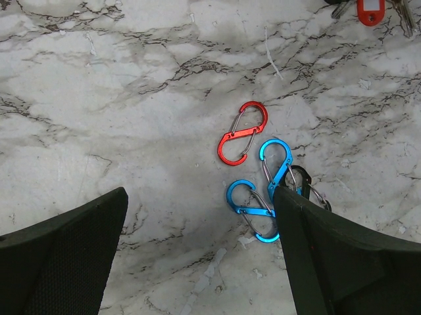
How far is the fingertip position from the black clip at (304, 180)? 3 in
